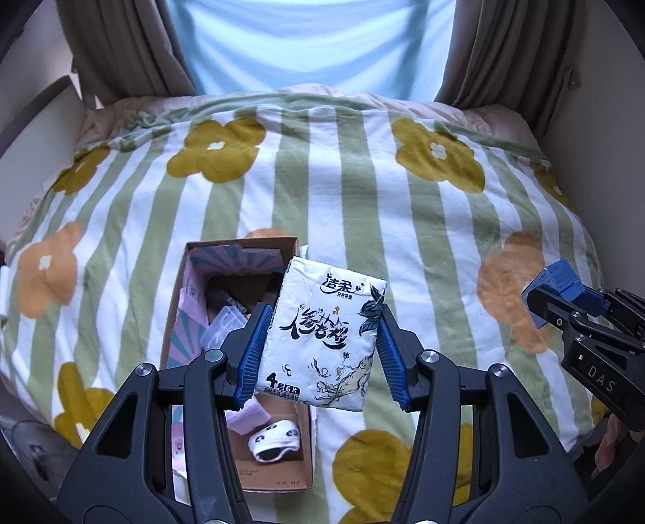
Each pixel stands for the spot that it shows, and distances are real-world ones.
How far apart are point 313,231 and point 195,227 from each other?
22.6cm

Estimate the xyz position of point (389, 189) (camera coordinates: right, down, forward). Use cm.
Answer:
(13.3, -11.7, 47.5)

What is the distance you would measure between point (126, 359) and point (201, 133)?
0.579 metres

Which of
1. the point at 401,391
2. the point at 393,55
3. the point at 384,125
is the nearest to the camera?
the point at 401,391

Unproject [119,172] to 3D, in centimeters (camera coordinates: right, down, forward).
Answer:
(-59.1, -21.9, 51.7)

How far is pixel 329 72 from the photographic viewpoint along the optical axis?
82.1 cm

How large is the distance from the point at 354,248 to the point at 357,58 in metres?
0.818

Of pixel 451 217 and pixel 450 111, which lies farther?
pixel 450 111

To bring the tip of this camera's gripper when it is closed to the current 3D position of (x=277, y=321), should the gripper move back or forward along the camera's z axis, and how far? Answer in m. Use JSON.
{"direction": "back", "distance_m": 0.034}

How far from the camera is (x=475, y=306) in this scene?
0.389 metres

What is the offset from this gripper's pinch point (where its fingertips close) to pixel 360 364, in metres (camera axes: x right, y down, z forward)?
(0.015, 0.011, -0.042)

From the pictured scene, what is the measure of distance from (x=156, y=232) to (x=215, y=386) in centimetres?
46.7

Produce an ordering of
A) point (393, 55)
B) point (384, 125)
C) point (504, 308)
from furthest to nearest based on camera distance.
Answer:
point (393, 55), point (384, 125), point (504, 308)

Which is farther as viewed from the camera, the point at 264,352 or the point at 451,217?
the point at 451,217

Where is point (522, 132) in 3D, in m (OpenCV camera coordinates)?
(0.729, -0.420, 0.612)

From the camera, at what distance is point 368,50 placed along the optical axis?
0.733m

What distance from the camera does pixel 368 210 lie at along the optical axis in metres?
0.474

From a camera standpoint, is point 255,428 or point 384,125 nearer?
point 255,428

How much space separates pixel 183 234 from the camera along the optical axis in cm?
42.1

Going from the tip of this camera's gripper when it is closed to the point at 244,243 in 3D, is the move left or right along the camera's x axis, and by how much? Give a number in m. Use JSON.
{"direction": "left", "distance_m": 0.107}

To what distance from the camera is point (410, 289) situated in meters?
0.403

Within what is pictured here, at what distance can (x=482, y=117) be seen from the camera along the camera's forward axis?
26.73 inches

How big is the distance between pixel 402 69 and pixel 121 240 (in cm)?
111.0

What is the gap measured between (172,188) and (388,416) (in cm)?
58.1

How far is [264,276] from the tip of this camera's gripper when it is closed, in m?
0.278

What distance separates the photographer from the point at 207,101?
0.642 metres

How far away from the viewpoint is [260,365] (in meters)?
0.089
